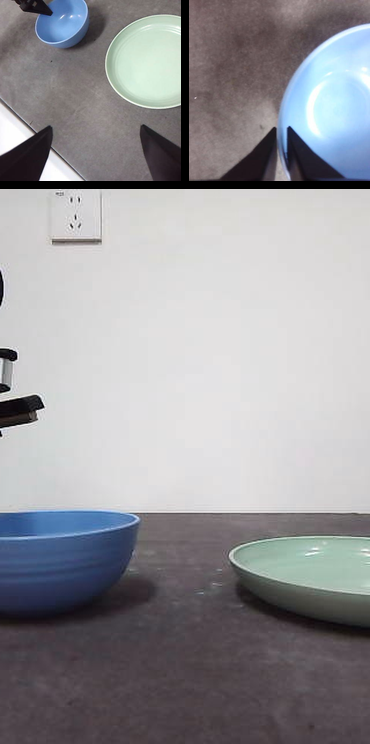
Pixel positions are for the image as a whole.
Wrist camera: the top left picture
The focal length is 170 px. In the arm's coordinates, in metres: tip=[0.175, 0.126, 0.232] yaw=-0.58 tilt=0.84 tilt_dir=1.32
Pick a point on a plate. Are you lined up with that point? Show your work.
Plate: pixel (159, 60)
Spot straight below the gripper: (135, 152)
Offset right in the picture ≈ 0.064 m
Offset up in the picture ≈ 0.176 m
Picture right, in the arm's axes = (cos(yaw), sin(yaw)) = (cos(-0.58), sin(-0.58)) = (0.836, -0.548)
Picture up, in the arm's axes = (-sin(yaw), cos(yaw)) = (0.548, 0.836)
Move = offset right × picture right + offset up × picture up = 0.064 × (0.836, -0.548) + 0.176 × (0.548, 0.836) = (0.150, 0.112) m
Target = tip + move = (0.175, 0.126) + (0.150, 0.112) = (0.325, 0.238) m
Distance to move = √(0.150² + 0.112²) = 0.187 m
Lined up (within 0.02 m)? 0.187 ≥ 0.02, so no
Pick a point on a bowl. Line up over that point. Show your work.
Bowl: pixel (65, 26)
Spot straight below the gripper: (135, 152)
Offset right in the picture ≈ -0.157 m
Offset up in the picture ≈ 0.316 m
Picture right, in the arm's axes = (cos(yaw), sin(yaw)) = (cos(-0.58), sin(-0.58)) = (0.836, -0.548)
Picture up, in the arm's axes = (-sin(yaw), cos(yaw)) = (0.548, 0.836)
Move = offset right × picture right + offset up × picture up = -0.157 × (0.836, -0.548) + 0.316 × (0.548, 0.836) = (0.042, 0.350) m
Target = tip + move = (0.175, 0.126) + (0.042, 0.350) = (0.217, 0.476) m
Distance to move = √(0.042² + 0.350²) = 0.353 m
Lined up already (within 0.02 m)? 0.353 ≥ 0.02, so no
